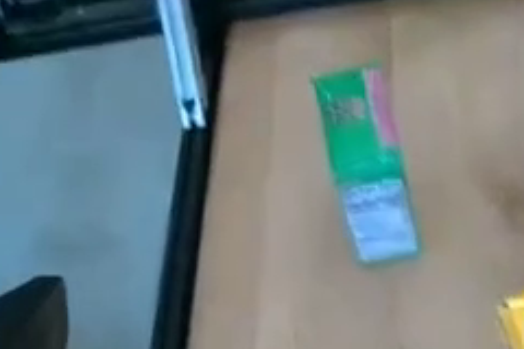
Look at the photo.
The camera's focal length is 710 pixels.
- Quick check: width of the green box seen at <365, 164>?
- 1.5 in
